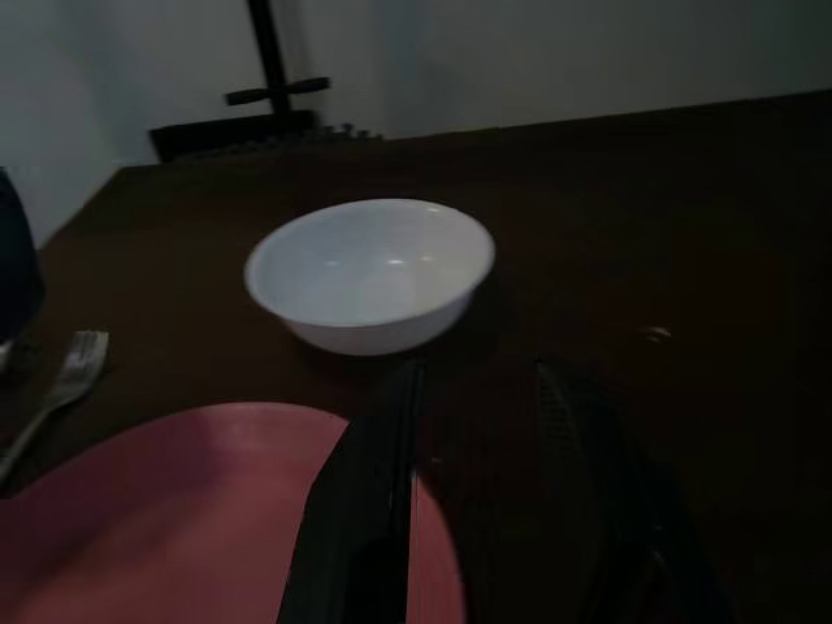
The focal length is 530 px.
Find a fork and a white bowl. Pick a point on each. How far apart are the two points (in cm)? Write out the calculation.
Fork: pixel (82, 367), depth ≈ 36.5 cm
White bowl: pixel (368, 278), depth ≈ 38.6 cm
Difference in the image plane ≈ 20.4 cm
Depth difference = 38.6 - 36.5 = 2.1 cm
Straight-line distance = √(difference in the image plane² + depth difference²) = √(20.4² + 2.1²) = 20.5 cm
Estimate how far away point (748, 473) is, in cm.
25.9
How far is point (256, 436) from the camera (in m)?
0.275
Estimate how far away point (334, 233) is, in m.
0.400
